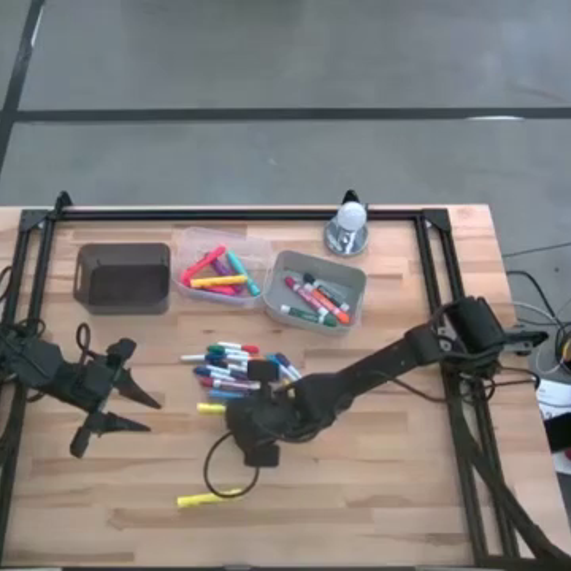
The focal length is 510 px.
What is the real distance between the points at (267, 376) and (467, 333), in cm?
35.9
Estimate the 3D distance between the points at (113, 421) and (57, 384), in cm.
9.7
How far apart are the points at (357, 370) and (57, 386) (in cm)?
43.5
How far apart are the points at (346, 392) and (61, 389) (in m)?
0.41
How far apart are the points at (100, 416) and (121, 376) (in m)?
0.07
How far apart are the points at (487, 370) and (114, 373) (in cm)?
64.9
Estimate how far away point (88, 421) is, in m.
0.74
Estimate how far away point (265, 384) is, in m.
0.92
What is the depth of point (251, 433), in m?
0.77
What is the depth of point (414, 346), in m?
0.67
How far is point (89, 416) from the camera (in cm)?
74.6
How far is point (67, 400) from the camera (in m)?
0.75
